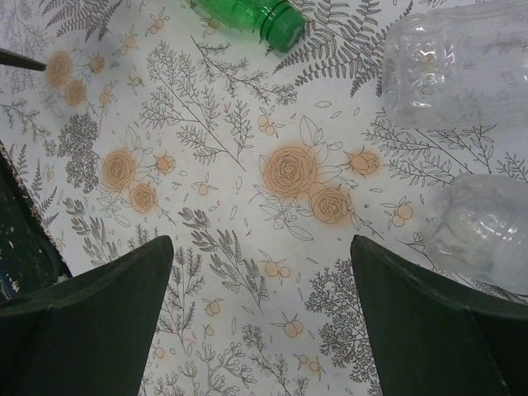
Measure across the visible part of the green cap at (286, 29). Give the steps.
True size ≈ 2.9 cm
Opposite edges: (268, 14), (298, 39)
Size in pixels = √((298 - 268)² + (39 - 14)²) = 39 px
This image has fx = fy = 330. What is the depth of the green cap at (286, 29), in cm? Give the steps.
Depth = focal length × true size / size in pixels = 330 × 2.9 / 39 = 24.5 cm
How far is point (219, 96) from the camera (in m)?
0.279
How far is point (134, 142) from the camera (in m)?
0.308
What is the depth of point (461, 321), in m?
0.065
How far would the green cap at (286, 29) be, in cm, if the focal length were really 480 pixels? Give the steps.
Depth = focal length × true size / size in pixels = 480 × 2.9 / 39 = 35.7 cm
